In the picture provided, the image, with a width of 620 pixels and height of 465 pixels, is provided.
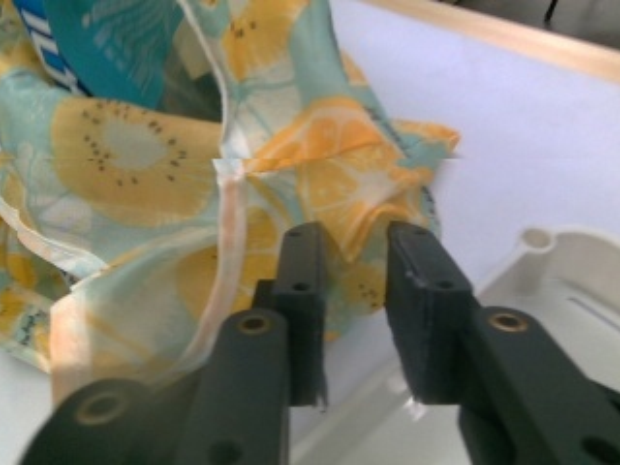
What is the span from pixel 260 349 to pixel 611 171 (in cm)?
27.6

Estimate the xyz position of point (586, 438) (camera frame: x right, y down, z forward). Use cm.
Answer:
(3.1, 2.3, 4.6)

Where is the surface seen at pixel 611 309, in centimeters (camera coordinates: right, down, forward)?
(14.3, 3.6, 19.7)

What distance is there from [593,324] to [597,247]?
0.038m

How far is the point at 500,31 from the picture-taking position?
0.410 metres

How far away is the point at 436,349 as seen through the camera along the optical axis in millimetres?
73

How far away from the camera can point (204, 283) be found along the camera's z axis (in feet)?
0.398

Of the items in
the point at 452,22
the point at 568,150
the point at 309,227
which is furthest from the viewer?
the point at 452,22

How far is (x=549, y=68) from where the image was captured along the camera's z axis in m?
0.330

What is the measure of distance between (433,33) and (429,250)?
1.237 feet

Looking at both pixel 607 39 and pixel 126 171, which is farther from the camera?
pixel 607 39

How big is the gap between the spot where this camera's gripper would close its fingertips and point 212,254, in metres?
0.039

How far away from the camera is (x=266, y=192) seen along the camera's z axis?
0.112m

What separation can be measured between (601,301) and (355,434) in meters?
0.134

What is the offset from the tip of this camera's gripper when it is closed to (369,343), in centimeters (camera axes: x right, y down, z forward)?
(1.9, 5.1, 10.3)

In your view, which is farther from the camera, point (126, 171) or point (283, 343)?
point (126, 171)

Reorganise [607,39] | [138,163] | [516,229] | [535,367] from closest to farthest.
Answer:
[535,367]
[138,163]
[516,229]
[607,39]

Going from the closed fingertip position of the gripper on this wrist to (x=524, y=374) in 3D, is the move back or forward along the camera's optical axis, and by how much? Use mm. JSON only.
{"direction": "back", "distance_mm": 56}

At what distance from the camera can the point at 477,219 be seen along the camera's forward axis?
0.822 ft

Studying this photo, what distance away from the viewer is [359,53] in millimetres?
400

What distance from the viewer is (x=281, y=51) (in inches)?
4.46

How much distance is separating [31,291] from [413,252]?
0.237m

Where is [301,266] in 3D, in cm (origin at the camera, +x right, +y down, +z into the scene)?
(-0.2, 0.7, 8.4)

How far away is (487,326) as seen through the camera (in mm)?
67

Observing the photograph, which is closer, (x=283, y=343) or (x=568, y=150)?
(x=283, y=343)

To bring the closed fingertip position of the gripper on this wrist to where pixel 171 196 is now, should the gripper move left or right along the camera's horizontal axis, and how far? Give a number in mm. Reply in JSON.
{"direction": "left", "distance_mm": 53}
